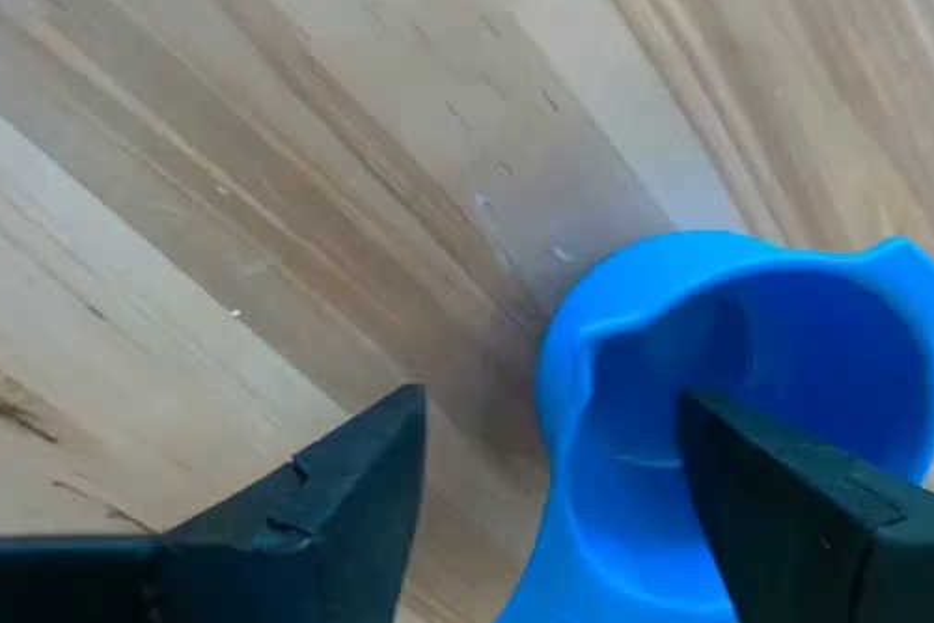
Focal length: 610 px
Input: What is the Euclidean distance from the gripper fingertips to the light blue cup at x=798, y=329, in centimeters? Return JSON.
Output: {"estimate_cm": 6.4}
